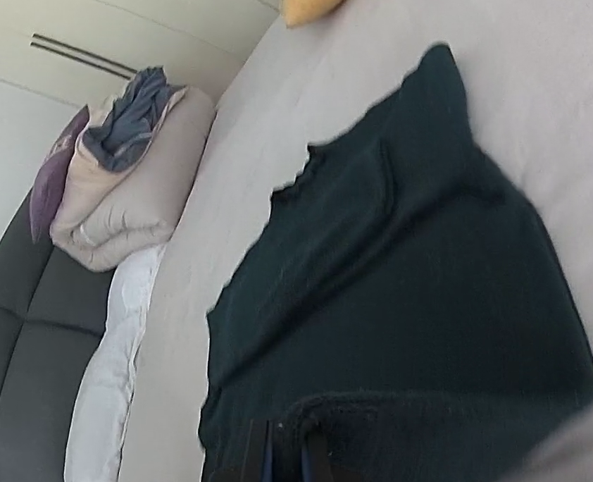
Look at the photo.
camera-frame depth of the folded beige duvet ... 134.4 centimetres.
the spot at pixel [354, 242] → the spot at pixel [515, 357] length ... 18.0 centimetres.
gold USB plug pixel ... Not visible.
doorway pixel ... Can't see any doorway.
